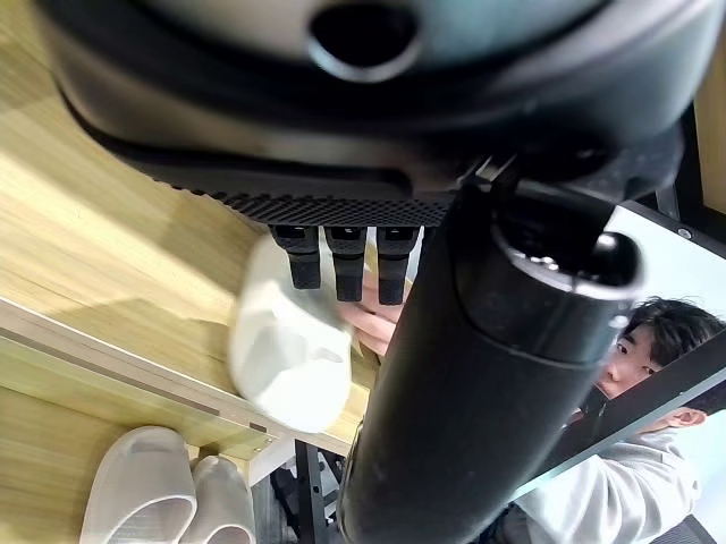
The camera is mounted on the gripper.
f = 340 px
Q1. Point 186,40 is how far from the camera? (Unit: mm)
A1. Looks like 42 mm.

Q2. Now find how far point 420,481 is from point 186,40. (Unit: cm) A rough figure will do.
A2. Somewhere around 9 cm.

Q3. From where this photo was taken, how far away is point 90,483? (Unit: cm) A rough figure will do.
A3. Depth: 38 cm.

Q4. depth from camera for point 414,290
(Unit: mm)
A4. The camera is 68 mm from point 414,290.

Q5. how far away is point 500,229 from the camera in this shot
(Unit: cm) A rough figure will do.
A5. The depth is 5 cm.

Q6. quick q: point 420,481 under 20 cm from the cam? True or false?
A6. True.

